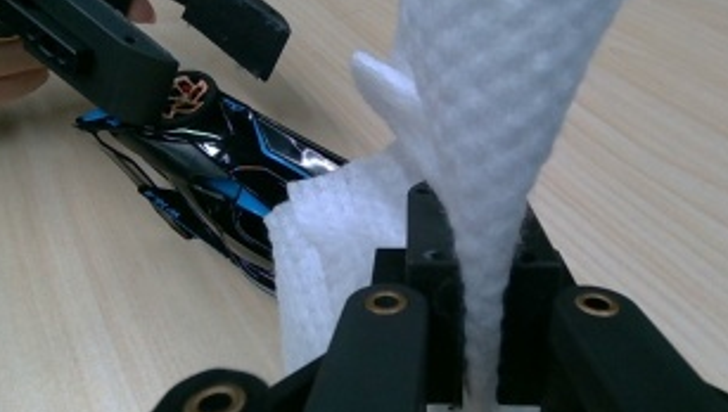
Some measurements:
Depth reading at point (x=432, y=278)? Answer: 7.3 centimeters
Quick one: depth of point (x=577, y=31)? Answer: 6.5 centimeters
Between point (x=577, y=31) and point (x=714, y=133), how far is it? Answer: 20.5 centimeters
